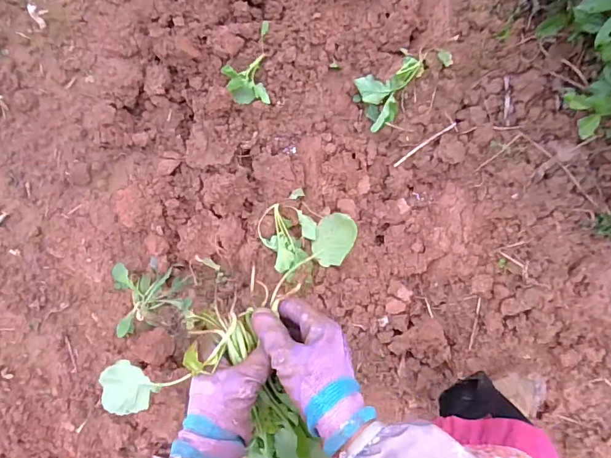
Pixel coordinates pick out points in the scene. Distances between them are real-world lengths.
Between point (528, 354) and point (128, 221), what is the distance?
0.987m

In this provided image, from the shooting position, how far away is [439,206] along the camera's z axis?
1.060 metres

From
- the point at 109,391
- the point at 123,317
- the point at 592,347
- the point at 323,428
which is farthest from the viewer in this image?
the point at 123,317

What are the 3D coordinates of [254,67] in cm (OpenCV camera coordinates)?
(-12.1, -38.1, 103.5)

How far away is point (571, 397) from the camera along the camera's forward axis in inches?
37.81

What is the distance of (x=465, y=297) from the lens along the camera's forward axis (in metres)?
0.990

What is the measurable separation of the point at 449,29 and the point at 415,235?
48.6cm

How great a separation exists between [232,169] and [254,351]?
27.96 inches

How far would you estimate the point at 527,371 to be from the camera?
94.3 centimetres

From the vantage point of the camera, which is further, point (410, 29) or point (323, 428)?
point (410, 29)

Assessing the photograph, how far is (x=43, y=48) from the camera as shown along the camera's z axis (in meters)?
1.109

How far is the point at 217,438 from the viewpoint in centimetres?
36.1

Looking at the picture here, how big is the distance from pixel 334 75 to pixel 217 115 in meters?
0.296

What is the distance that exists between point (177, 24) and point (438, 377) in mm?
1043

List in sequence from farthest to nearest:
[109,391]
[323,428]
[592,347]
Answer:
[592,347], [109,391], [323,428]

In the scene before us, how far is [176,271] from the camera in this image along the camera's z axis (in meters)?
1.068

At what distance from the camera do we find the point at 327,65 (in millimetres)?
1047

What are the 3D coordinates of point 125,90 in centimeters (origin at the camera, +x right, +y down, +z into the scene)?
(-43.1, -33.1, 104.7)

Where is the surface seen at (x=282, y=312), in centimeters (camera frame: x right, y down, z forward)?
(-2.2, 8.0, 42.1)

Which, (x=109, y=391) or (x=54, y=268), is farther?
(x=54, y=268)

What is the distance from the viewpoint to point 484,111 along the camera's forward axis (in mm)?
980

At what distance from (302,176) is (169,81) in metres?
0.399
